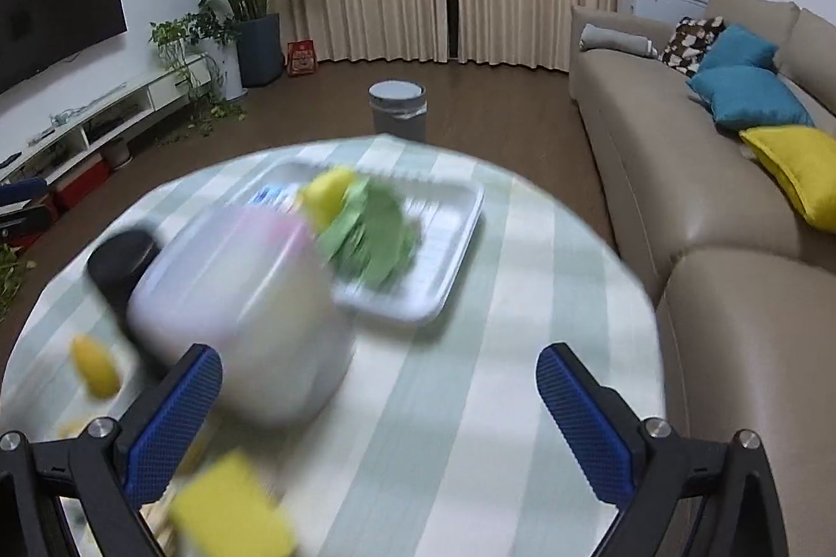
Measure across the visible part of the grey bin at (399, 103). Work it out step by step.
Real size ~ 18.7 cm
Edge pixels: (372, 111), (426, 111)
Apparent size = 426 - 372 = 54 px
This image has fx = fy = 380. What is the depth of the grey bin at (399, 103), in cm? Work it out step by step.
Distance = focal length * real size / apparent size = 380 * 18.7 / 54 = 131.6 cm
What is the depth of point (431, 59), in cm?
262.1
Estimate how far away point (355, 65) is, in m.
2.742
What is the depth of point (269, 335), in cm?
17.6
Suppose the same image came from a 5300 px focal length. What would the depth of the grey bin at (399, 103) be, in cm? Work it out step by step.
Distance = focal length * real size / apparent size = 5300 * 18.7 / 54 = 1835.4 cm
